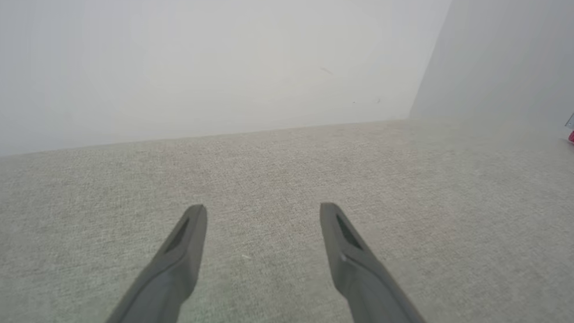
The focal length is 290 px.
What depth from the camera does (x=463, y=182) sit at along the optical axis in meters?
0.250

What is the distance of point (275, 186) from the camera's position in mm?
218

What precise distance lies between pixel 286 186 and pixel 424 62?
55.8cm

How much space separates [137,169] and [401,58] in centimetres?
56.3

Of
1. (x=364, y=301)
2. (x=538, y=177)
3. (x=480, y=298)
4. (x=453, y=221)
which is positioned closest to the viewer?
(x=364, y=301)

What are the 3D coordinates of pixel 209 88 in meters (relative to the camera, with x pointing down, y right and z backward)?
(-0.118, -0.125, -0.457)

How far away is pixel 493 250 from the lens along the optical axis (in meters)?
0.189

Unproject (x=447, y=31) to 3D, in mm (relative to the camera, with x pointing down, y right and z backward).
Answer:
(-254, 314, -581)

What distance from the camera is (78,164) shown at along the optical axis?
0.728 feet

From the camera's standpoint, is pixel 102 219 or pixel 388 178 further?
pixel 388 178

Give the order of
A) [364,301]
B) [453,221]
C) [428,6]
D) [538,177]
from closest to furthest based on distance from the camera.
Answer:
[364,301], [453,221], [538,177], [428,6]

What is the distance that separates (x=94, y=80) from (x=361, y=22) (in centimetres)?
44.1

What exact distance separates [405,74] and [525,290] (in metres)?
0.542

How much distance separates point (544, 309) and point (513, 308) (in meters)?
0.019

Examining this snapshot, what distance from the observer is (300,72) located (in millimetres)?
517

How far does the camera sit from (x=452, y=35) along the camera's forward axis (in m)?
0.584

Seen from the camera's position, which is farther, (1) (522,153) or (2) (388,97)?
(2) (388,97)

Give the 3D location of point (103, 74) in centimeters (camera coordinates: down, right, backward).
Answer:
(-12.1, -25.5, -37.9)

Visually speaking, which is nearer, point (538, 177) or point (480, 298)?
point (480, 298)

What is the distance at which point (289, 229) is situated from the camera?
0.599 ft

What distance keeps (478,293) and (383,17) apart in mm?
502

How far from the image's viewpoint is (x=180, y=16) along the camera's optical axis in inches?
15.14

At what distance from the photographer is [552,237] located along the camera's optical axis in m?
0.207
